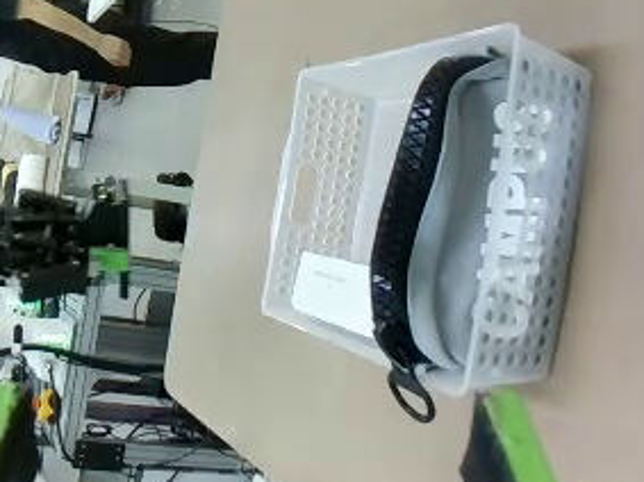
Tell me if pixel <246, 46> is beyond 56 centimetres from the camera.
yes
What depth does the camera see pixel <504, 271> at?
50.3 centimetres
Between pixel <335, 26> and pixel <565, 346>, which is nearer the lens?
pixel <565, 346>
